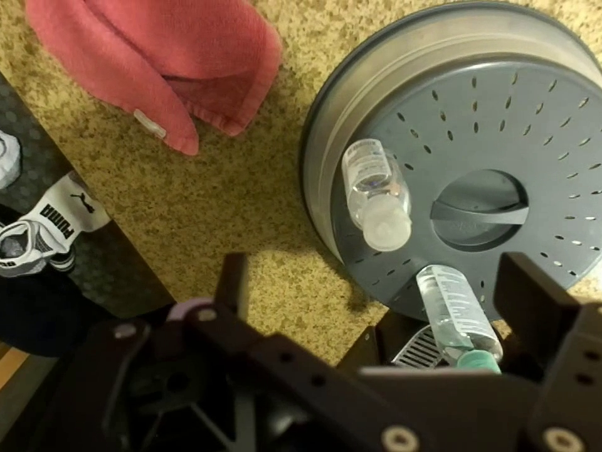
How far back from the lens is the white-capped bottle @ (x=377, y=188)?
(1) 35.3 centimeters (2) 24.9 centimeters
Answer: 2
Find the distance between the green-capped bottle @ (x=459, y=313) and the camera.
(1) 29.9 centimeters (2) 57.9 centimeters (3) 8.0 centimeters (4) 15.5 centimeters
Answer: 1
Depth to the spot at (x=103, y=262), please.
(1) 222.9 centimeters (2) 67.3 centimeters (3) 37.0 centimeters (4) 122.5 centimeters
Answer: 2
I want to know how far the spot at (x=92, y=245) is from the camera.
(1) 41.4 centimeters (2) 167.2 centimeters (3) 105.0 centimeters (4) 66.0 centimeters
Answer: 4
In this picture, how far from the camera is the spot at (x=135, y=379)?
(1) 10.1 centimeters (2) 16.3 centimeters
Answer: 1
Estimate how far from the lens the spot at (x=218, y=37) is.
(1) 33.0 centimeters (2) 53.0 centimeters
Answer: 1
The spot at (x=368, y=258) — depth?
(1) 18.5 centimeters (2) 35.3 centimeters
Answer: 2
